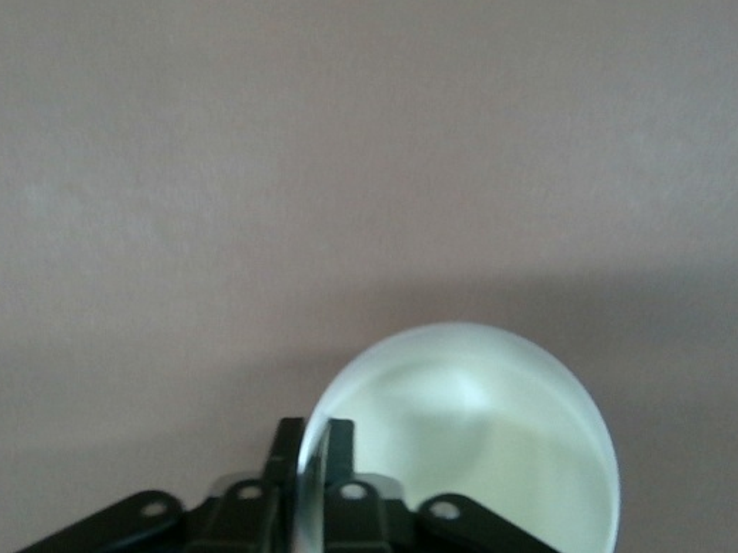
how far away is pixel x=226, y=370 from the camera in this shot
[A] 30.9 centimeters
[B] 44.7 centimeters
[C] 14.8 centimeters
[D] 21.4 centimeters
D
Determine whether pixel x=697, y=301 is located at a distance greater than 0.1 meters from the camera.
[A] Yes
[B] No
A
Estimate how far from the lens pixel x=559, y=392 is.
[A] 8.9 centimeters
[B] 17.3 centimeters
B
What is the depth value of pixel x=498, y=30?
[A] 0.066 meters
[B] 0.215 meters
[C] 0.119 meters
B
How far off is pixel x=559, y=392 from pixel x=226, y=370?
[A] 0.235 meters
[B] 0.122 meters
B
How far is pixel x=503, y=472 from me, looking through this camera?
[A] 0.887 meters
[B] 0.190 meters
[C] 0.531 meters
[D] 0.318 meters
B
